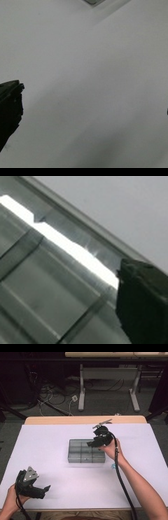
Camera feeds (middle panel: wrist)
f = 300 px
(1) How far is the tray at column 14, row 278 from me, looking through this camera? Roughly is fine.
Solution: The tray at column 14, row 278 sits about 19 cm away.
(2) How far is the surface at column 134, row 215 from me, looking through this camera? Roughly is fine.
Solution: The surface at column 134, row 215 sits about 22 cm away.
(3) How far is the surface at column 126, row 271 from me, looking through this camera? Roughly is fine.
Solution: The surface at column 126, row 271 sits about 10 cm away.
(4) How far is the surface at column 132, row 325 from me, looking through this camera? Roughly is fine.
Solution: The surface at column 132, row 325 sits about 9 cm away.
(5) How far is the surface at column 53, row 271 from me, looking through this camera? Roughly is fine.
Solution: The surface at column 53, row 271 sits about 20 cm away.
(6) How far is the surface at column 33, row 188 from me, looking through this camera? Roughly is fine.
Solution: The surface at column 33, row 188 sits about 23 cm away.
